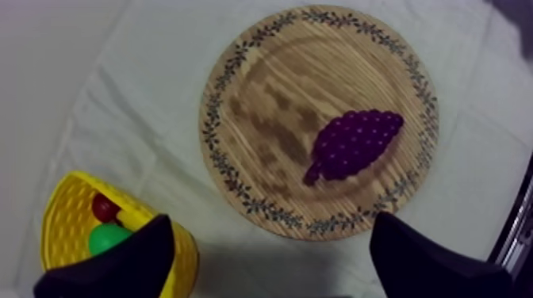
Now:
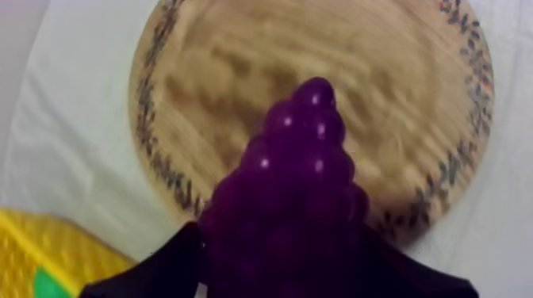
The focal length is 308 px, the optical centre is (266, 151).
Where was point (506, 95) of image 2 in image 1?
[449, 145]
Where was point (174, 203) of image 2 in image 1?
[223, 186]
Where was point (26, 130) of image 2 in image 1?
[91, 113]
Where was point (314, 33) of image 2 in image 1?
[332, 90]
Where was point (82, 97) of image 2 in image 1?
[153, 98]
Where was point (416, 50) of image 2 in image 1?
[393, 110]
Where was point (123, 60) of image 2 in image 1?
[193, 79]
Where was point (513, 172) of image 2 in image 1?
[447, 194]
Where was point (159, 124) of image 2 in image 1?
[220, 131]
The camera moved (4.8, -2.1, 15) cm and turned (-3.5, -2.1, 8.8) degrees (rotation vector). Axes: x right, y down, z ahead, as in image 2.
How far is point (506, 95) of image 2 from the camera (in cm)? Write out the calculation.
In image 1: (449, 145)
Lens distortion: too large to triangulate
Depth by eye ≈ 20.0 cm
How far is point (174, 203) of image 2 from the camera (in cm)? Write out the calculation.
In image 1: (223, 186)
Lens distortion: small
With the camera's turn undone = (223, 186) rotated by (3.5, 2.1, -8.8) degrees = (239, 172)
Disparity in x = 239 − 174 = 65 px
Pixels from centre = 239 − 266 = -27 px
Depth = (focal length × move right − pixels from centre × move ahead) / disparity = (308 × 4.8 − (-27) × 15) / 65 = (1478.4 − (-405)) / 65 = 1883.4 / 65 = 29.0 cm
